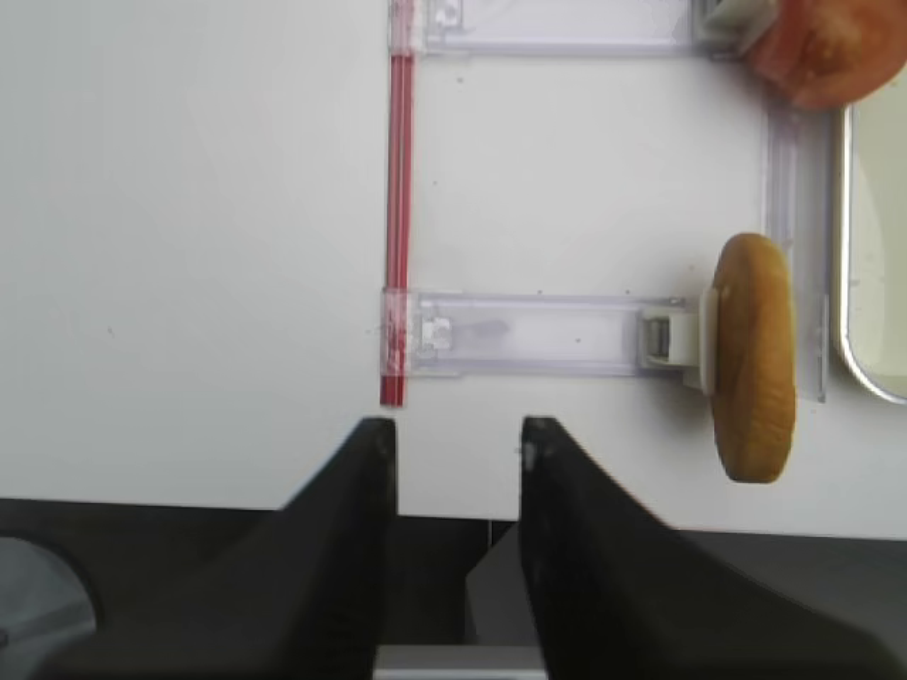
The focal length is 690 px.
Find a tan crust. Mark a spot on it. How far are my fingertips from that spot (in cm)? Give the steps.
Where the fingertips would meet: pixel (460, 467), depth ≈ 12.1 cm
Tan crust: pixel (754, 403), depth ≈ 21.7 cm
Forward = object depth - fingertip depth = 21.7 - 12.1 = 9.6 cm
Right of the fingertips ≈ 9.2 cm
Down from the fingertips ≈ 0.2 cm
Straight-line distance = √(forward² + right² + down²) = √(9.6² + 9.2² + 0.2²) = 13.3 cm
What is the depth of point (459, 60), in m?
0.311
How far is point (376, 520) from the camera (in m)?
0.097
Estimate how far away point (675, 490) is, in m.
0.307
